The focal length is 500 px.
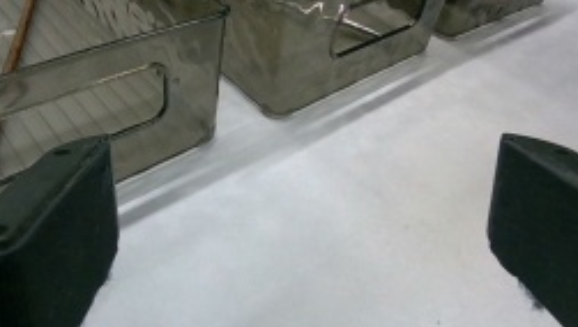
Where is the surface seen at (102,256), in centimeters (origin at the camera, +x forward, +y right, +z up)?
(9.1, -3.4, -1.7)

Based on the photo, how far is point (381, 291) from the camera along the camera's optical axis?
21.5cm

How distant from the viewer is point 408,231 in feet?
0.787

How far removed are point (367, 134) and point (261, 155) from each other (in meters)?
0.065

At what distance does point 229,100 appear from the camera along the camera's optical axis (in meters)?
0.289

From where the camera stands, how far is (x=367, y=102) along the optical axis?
0.308m

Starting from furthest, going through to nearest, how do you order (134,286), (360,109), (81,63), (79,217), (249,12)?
(360,109) → (249,12) → (134,286) → (81,63) → (79,217)

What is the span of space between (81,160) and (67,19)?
273 millimetres

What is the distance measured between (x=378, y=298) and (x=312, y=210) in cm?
5.0

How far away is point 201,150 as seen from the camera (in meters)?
0.256

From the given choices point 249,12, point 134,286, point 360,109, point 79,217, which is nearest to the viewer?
point 79,217

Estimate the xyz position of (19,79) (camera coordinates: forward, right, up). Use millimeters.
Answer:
(163, -91, 28)

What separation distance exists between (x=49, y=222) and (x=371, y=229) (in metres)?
0.184

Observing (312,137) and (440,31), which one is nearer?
(312,137)

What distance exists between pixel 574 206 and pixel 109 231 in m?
0.080

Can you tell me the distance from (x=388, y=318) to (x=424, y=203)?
70 millimetres

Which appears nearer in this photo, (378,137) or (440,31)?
(378,137)

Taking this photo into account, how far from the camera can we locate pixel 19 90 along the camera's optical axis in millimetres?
165

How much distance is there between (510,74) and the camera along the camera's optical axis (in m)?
0.357

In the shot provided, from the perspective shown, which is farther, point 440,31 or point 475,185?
point 440,31

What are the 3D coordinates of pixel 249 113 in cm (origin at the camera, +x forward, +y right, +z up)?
(28.3, -2.3, 2.8)

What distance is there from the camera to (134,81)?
28.5 centimetres

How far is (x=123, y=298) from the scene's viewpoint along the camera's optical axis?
0.193 meters
